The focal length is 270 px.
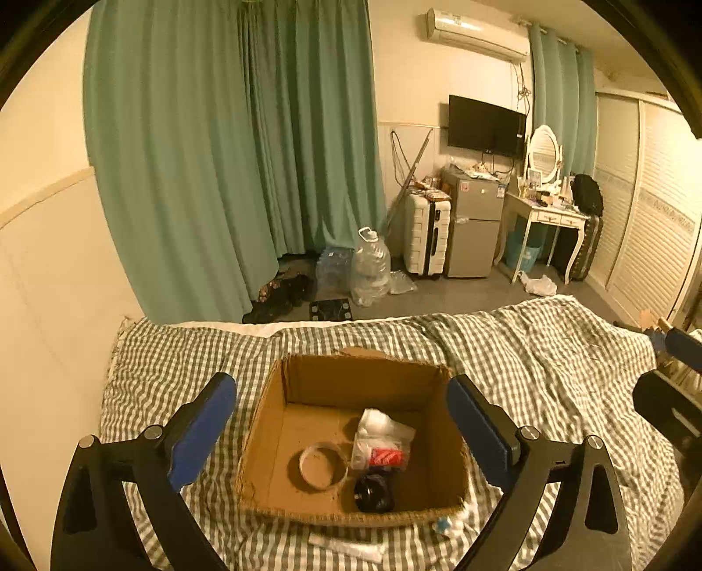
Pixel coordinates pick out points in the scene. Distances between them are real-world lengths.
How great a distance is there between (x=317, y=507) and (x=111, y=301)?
0.71 metres

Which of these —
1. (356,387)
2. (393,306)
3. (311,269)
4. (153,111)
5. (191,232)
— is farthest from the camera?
(311,269)

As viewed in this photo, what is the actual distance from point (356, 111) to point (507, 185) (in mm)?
1313

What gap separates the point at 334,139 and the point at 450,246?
1147 millimetres

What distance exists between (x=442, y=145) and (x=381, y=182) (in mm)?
572

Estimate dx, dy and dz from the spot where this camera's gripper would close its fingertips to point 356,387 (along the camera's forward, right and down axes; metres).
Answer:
(0.301, 0.022, 0.111)

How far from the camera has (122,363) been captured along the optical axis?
0.50 meters

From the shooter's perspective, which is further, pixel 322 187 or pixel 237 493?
pixel 322 187

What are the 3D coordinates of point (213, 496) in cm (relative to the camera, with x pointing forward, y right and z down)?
(32.8, -22.0, 33.3)

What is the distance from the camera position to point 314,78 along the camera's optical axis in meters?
1.46

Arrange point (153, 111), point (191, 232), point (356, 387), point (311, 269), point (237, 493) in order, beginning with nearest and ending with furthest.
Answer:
point (237, 493) → point (356, 387) → point (153, 111) → point (191, 232) → point (311, 269)

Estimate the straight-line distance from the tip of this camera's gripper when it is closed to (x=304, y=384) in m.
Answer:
0.33

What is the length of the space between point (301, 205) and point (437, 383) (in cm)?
201.8

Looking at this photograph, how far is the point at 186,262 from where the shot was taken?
106.0 cm

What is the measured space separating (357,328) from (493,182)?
158.8 cm

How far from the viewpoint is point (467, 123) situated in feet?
5.06

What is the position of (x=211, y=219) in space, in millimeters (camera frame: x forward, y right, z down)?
(1247, -683, -416)

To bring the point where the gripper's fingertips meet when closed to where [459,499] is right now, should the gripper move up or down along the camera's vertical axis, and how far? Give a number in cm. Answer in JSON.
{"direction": "down", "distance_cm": 21.3}

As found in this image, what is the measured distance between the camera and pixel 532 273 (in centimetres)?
194.4

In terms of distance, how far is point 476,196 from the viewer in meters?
1.58

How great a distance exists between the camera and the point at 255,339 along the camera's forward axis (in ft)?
2.15

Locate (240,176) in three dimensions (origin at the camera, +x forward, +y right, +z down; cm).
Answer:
(152.8, -66.2, -79.0)

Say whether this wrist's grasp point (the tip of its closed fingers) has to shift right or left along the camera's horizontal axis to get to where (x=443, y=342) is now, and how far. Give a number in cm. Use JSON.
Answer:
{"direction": "right", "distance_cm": 22.4}

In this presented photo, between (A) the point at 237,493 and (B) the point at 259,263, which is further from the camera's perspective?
(B) the point at 259,263

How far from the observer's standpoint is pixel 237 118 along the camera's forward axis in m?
1.38

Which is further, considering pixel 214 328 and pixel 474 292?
pixel 474 292

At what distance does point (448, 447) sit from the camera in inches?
12.72
